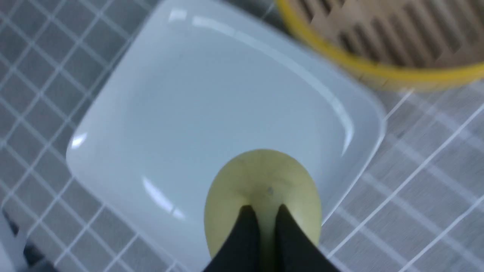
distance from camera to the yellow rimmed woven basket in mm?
Depth: 276 mm.
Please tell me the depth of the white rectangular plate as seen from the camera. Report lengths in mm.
Approximately 335 mm.
